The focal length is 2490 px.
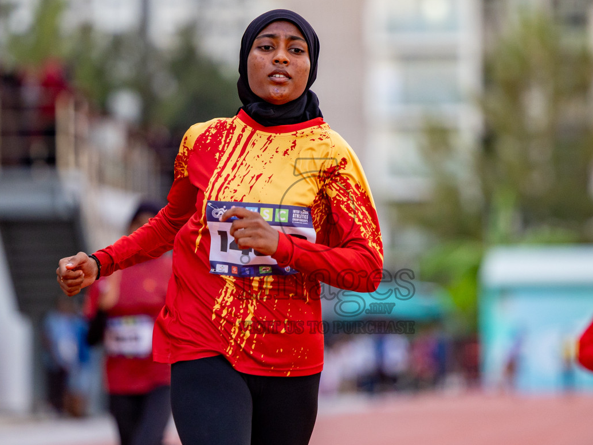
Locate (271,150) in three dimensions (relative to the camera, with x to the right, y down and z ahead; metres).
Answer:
(-0.08, -0.22, 7.73)

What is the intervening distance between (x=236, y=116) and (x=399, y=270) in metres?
4.74

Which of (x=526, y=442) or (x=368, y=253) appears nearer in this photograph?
(x=368, y=253)

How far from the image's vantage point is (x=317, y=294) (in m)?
7.81

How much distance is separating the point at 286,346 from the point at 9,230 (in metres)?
36.3

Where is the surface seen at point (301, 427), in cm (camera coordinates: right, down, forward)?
(1, 64, 774)

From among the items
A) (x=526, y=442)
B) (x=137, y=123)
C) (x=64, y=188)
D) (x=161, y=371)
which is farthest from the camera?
(x=137, y=123)

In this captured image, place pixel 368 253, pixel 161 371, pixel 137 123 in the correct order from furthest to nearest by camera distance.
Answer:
pixel 137 123
pixel 161 371
pixel 368 253

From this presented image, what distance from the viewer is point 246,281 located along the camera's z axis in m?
7.57

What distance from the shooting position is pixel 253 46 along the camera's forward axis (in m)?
7.76

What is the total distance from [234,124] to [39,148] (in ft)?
115

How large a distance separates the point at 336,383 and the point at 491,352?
5.05 meters

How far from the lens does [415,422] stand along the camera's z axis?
43260mm

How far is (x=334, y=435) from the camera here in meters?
37.1

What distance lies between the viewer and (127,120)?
5142 cm

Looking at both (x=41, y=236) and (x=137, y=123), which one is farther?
(x=137, y=123)

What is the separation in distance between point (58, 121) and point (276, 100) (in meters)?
33.4

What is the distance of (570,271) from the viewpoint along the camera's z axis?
68517mm

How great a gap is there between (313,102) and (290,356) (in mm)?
882

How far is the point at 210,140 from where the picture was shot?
26.0 ft

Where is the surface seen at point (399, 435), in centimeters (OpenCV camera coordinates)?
(152, 315, 3674)

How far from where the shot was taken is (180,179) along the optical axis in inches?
320

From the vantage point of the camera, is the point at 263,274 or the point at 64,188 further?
the point at 64,188
